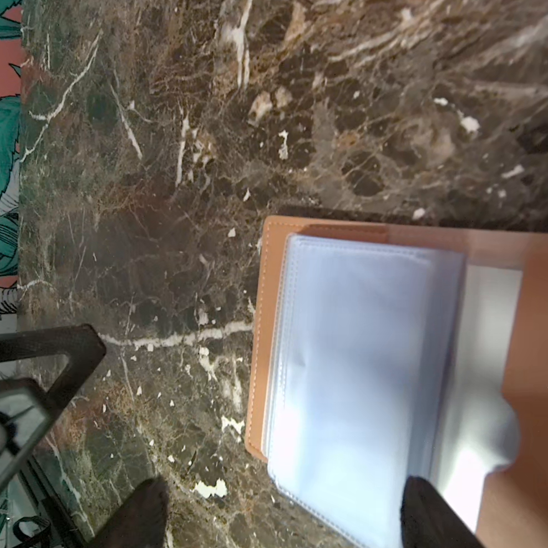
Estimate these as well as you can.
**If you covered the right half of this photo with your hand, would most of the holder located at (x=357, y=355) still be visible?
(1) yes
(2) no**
2

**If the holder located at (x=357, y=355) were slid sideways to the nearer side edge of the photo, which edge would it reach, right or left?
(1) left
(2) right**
2

